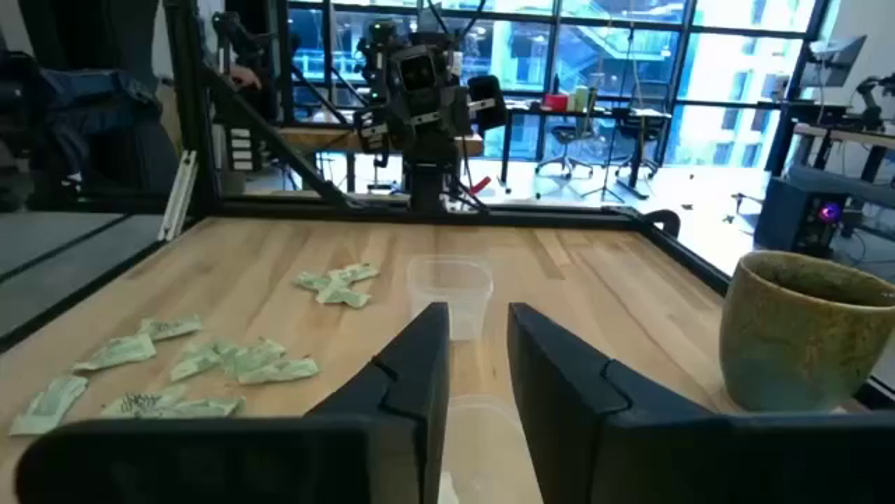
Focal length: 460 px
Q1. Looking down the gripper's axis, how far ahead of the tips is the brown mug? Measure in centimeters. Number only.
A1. 17.1

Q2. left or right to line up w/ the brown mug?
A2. right

